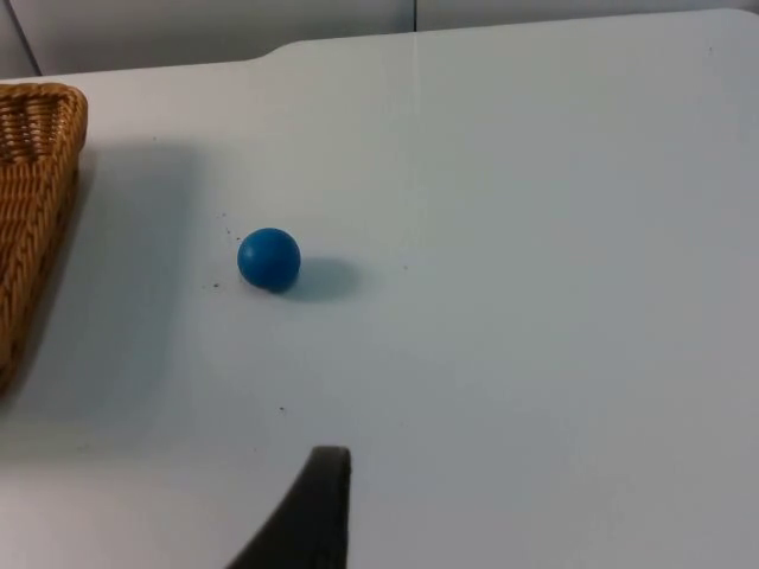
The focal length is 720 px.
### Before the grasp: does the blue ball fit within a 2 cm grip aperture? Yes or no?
No

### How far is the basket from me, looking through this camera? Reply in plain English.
Maybe 55.1 cm.

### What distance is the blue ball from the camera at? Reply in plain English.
The blue ball sits about 45.8 cm away.

